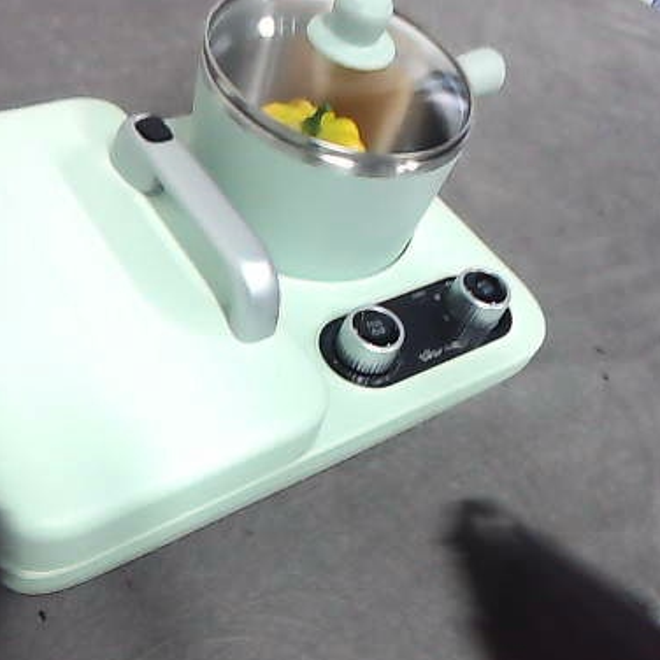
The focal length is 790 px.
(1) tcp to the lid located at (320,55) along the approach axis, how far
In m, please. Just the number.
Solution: 0.346
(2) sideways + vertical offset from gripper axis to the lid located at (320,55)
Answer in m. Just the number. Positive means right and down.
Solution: (0.047, -0.062)
